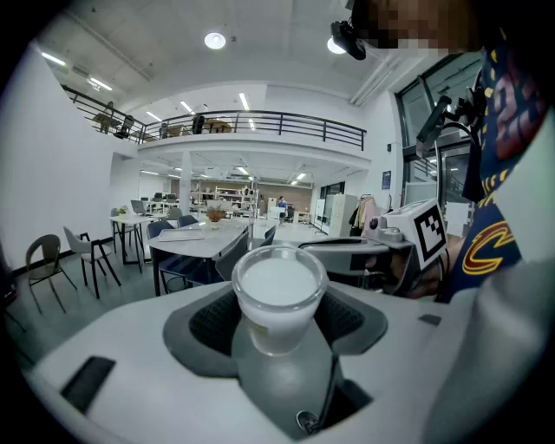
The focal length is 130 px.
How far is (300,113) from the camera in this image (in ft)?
10.92

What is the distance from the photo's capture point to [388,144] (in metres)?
2.36

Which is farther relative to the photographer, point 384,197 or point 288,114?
point 288,114

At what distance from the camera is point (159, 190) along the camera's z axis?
6.37 meters

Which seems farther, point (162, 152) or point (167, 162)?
point (167, 162)

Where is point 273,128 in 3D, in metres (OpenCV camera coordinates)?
(-0.095, -2.586, 3.281)

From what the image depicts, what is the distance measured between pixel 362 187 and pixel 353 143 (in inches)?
55.03

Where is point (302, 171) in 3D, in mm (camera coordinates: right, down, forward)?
(1076, -2068, 5335)

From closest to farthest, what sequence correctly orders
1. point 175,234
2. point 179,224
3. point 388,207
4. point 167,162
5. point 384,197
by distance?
point 175,234 < point 179,224 < point 388,207 < point 384,197 < point 167,162

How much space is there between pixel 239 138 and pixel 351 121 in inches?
139.79

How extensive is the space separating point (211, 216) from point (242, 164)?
4.85 metres

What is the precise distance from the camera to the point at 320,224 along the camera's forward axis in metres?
6.37

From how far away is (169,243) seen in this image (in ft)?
2.75

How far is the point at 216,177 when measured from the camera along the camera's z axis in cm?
340.1

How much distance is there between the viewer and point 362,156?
313.6 centimetres

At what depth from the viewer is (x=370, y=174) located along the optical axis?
10.486 ft

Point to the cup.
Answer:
(278, 290)

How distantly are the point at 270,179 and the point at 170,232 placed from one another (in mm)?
6351
